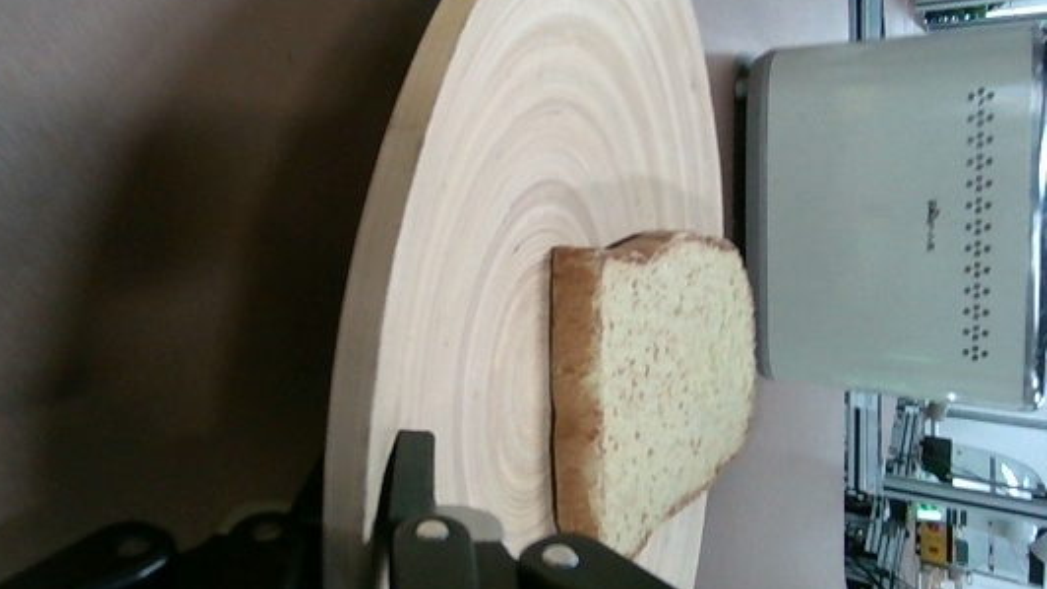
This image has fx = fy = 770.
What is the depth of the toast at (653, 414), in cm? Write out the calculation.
Physical size ≈ 11.2 cm
Endpoints: (653, 233), (653, 532)
Apparent size = 532 - 233 = 299 px
Distance from the camera = focal length · physical size / apparent size = 770 · 11.2 / 299 = 28.8 cm
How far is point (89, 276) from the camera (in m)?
0.141
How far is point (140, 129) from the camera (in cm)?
15.0
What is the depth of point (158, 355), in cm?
15.3
